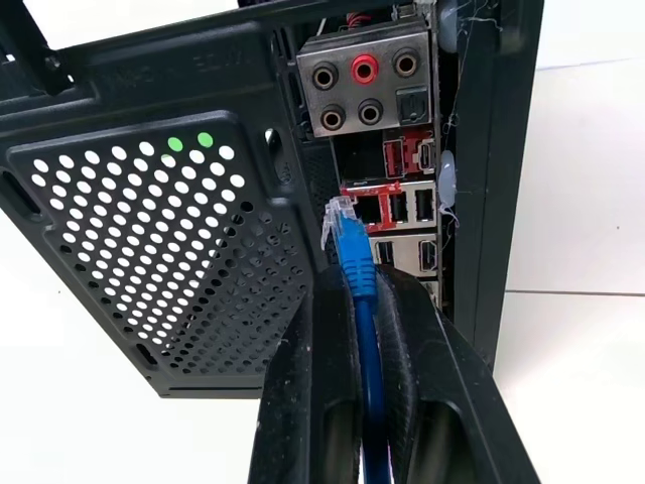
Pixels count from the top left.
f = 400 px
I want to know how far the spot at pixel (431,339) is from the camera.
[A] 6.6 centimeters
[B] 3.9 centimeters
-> A
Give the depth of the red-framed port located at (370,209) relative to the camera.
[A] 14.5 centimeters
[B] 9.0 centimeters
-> A
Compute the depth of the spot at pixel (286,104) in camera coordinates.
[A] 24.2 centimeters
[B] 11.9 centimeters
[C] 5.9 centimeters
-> B
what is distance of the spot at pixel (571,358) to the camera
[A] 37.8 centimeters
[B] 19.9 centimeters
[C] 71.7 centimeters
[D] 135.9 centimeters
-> B
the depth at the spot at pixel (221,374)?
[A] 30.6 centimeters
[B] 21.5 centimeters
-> B
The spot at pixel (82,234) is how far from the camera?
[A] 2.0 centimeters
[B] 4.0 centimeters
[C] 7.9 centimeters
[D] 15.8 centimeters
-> D
